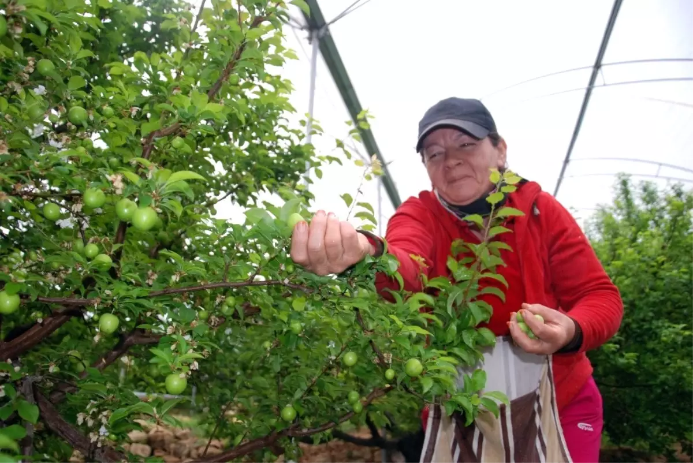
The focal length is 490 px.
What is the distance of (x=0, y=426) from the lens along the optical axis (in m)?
1.43

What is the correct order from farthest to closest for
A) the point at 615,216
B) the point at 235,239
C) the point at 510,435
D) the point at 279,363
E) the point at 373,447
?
the point at 615,216 > the point at 373,447 > the point at 279,363 > the point at 510,435 > the point at 235,239

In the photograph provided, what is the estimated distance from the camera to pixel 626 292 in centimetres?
450

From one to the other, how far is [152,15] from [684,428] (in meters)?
4.93

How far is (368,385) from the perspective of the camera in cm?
306

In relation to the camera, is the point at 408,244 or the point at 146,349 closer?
the point at 408,244

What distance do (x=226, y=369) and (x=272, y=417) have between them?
81cm

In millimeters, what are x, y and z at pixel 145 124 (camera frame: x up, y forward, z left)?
(302, 1386, 565)

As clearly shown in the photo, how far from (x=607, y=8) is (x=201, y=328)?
7.97 metres

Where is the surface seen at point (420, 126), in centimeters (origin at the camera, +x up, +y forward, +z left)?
(44, 204, -31)

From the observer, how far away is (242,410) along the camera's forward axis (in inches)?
123

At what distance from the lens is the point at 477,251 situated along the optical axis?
4.97 feet

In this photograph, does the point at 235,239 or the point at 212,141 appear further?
the point at 212,141

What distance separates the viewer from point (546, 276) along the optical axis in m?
1.87

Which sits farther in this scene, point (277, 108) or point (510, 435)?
point (277, 108)

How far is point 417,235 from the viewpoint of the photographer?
70.6 inches

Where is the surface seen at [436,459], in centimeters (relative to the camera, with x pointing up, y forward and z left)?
(-79, 171, -31)

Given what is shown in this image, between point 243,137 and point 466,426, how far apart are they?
5.19ft

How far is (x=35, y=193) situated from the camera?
120 cm

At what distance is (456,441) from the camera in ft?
5.64

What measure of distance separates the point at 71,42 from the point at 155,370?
1.24m

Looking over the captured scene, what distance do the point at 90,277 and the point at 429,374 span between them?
101cm

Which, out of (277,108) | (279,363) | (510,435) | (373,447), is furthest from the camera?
(373,447)
